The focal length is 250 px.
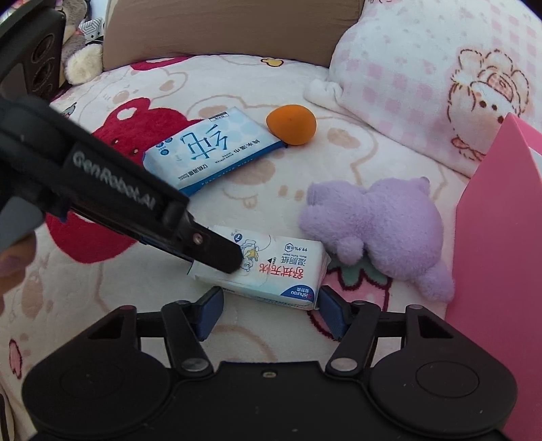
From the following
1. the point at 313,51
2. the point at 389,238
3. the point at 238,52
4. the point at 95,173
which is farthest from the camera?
the point at 238,52

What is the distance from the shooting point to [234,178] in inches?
8.55

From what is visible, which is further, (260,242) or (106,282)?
(106,282)

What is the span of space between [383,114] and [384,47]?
0.08 m

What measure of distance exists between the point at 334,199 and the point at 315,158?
79 millimetres

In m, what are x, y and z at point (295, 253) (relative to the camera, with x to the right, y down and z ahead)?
(0.014, 0.010, 0.136)

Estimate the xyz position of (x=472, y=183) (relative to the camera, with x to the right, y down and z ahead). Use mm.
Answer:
(165, -42, 153)

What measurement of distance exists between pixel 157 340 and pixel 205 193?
12.7 cm

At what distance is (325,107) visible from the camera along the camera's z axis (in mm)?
254

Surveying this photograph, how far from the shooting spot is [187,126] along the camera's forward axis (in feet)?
0.85

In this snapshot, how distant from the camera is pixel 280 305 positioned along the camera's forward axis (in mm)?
156

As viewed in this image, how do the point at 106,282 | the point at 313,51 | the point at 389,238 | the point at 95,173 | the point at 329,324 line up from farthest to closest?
the point at 313,51 → the point at 106,282 → the point at 389,238 → the point at 329,324 → the point at 95,173

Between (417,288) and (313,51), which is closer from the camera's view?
(417,288)

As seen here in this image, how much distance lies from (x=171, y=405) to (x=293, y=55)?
0.42m

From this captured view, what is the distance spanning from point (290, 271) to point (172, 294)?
0.285ft

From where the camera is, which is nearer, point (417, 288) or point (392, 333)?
point (392, 333)

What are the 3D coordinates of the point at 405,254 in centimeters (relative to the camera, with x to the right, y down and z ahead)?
(8.1, 1.1, 13.4)

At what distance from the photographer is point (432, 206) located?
147mm

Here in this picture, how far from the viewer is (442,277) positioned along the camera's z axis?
12.9cm

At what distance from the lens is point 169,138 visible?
0.702 ft

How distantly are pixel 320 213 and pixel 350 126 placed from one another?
0.466 feet

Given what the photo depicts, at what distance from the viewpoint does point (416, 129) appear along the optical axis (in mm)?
209

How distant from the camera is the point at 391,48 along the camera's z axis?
0.598 ft
